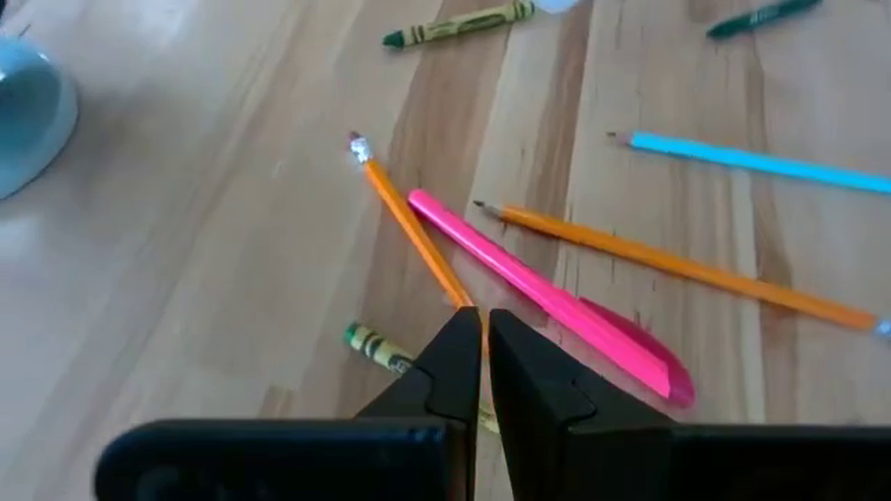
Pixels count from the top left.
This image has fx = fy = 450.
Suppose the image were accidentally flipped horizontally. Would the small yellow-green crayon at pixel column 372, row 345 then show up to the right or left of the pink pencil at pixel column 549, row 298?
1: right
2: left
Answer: 1
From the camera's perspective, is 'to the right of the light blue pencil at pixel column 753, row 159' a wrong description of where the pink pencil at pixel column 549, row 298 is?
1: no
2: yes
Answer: 2
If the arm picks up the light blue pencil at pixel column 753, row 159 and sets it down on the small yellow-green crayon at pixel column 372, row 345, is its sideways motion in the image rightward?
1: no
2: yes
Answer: 1
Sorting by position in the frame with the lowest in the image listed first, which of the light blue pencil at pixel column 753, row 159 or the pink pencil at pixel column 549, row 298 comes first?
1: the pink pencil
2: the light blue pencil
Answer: 1
